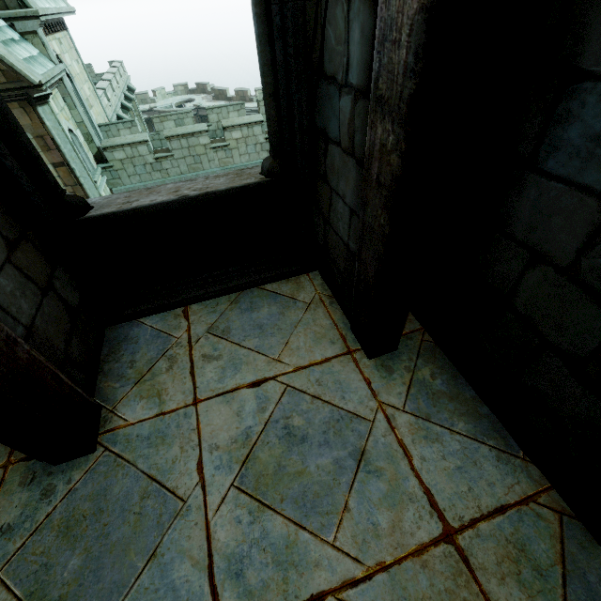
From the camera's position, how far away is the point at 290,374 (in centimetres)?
226

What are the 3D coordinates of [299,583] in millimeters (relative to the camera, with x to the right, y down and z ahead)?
(-7, 1377, 1462)

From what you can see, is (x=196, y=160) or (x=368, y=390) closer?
(x=368, y=390)

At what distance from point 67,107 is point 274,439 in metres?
17.0

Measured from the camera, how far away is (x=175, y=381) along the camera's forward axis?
2281 millimetres

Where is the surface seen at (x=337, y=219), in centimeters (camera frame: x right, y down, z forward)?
(27, -59, 218)

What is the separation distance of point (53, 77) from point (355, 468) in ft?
52.2

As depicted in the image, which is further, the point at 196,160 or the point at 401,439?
the point at 196,160

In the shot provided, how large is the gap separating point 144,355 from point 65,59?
19118 mm

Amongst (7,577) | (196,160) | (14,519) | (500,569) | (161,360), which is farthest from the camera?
(196,160)

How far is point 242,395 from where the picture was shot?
85.3 inches

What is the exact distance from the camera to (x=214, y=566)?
5.00 feet

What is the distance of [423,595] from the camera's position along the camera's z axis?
4.61ft

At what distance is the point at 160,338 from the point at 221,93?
5124 cm

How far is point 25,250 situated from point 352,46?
226cm

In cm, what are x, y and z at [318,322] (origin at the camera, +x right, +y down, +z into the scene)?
(16, 19, 259)

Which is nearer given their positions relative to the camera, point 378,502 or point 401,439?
point 378,502

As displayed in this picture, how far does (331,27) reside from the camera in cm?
153

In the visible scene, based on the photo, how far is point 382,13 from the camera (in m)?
1.12

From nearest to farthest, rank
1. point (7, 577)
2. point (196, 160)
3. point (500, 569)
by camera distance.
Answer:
point (500, 569) → point (7, 577) → point (196, 160)

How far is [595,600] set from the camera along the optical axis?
136 centimetres

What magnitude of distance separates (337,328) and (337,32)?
1.89 meters

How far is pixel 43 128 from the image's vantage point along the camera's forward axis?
10883 millimetres
